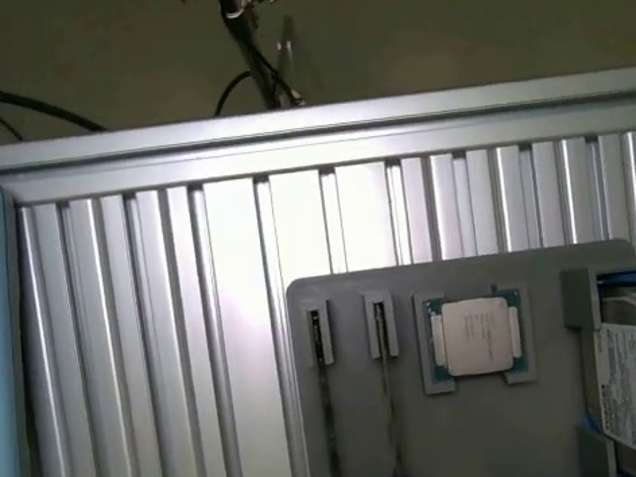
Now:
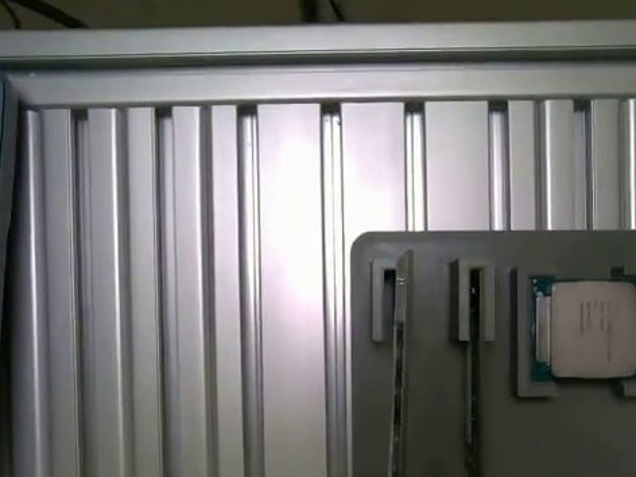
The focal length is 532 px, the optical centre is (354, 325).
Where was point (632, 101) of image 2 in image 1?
[499, 149]
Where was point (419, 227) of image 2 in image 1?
[341, 266]
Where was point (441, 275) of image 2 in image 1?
[358, 305]
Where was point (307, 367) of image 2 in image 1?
[267, 389]
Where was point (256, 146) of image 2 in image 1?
[206, 216]
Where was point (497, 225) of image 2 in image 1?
[402, 258]
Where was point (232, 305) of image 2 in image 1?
[201, 344]
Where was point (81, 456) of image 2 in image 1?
[97, 474]
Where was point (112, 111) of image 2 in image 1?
[88, 201]
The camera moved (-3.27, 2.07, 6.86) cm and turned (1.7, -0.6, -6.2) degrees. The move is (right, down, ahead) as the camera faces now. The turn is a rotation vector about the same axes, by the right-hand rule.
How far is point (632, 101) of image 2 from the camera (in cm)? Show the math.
Same point in image 1: (499, 149)
Lens distortion: small
With the camera's turn undone = (499, 149) rotated by (-1.7, 0.6, 6.2) degrees = (521, 183)
Shift in x = 521 - 632 = -111 px
Pixels from centre = 521 - 354 = 167 px
Depth = (focal length × move right - pixels from centre × move ahead) / shift = (532 × (-3.27) - 167 × 6.86) / (-111) = (-1739.64 - 1145.62) / (-111) = -2885.26 / (-111) = 26.0 cm
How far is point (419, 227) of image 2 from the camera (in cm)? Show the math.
Same point in image 1: (341, 266)
Lens distortion: small
With the camera's turn undone = (341, 266) rotated by (-1.7, 0.6, 6.2) degrees = (352, 281)
Shift in x = 352 - 419 = -67 px
Pixels from centre = 352 - 354 = -2 px
Depth = (focal length × move right - pixels from centre × move ahead) / shift = (532 × (-3.27) - (-2) × 6.86) / (-67) = (-1739.64 - (-13.72)) / (-67) = -1725.92 / (-67) = 25.8 cm
